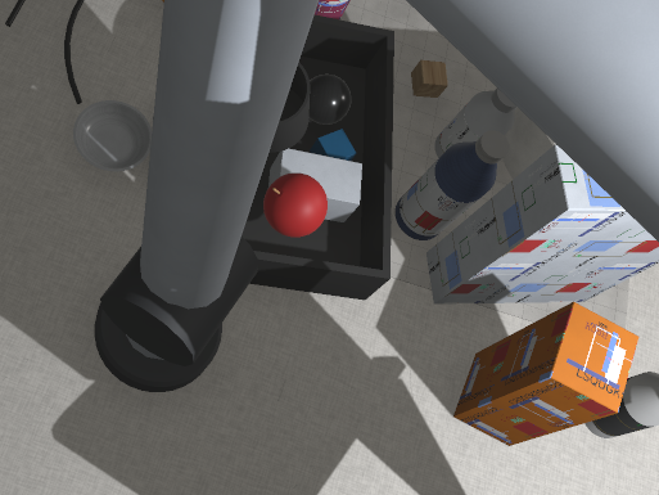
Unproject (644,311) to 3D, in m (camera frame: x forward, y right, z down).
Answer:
(1.128, 0.373, 0.077)

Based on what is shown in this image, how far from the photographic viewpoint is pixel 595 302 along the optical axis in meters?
1.110

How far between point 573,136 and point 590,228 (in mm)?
483

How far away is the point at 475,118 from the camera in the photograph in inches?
40.48

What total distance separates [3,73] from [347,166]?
15.19 inches

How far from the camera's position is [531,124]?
3.528ft

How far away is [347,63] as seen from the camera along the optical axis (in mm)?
1113

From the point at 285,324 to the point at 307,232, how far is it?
11.2 cm

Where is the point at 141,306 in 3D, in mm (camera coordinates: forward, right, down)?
(728, -150, 47)

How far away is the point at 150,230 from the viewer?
0.650m

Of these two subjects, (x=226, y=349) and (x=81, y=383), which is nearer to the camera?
(x=81, y=383)

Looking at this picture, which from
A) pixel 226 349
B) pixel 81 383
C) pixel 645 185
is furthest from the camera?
pixel 226 349

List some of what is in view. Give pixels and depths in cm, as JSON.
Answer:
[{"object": "box", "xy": [547, 377], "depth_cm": 83.1}, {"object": "block", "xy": [429, 79], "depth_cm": 111.0}]

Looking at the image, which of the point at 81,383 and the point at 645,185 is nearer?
the point at 645,185

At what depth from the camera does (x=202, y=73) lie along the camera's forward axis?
45.1cm

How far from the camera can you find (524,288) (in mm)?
1021

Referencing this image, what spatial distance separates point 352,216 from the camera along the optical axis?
104.7cm

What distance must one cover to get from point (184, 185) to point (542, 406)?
47.9cm
